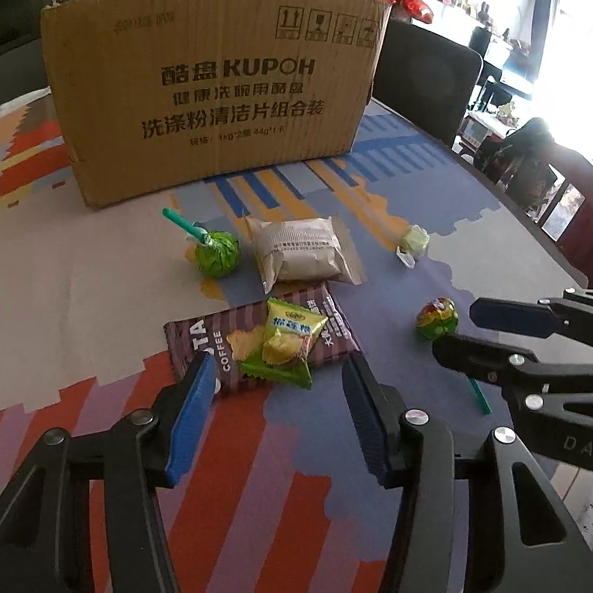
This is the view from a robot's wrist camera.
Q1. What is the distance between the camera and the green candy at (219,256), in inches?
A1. 6.5 inches

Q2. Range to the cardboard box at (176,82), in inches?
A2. 6.0 inches

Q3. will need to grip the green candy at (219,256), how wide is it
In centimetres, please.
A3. 2.5 centimetres

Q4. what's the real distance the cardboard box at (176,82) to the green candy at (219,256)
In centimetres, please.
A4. 11.1 centimetres

